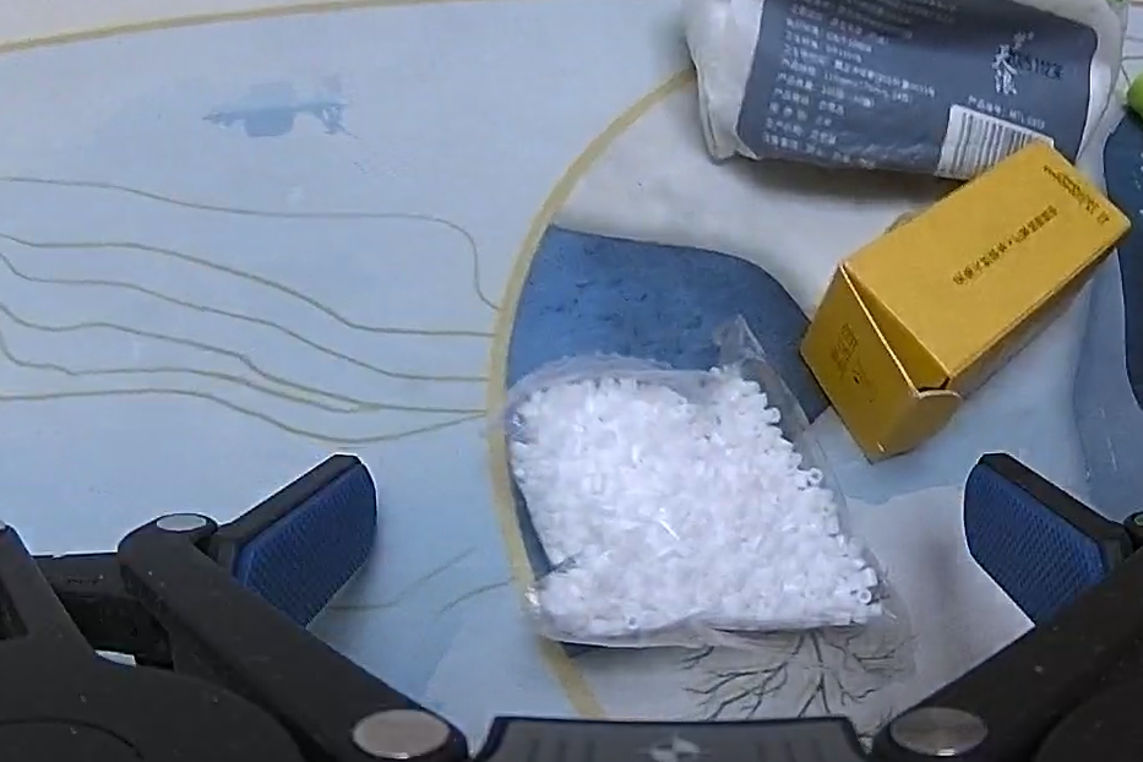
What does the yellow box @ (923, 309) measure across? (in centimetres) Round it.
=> I'd say 3 centimetres.
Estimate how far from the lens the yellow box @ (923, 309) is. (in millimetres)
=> That's 165 millimetres.
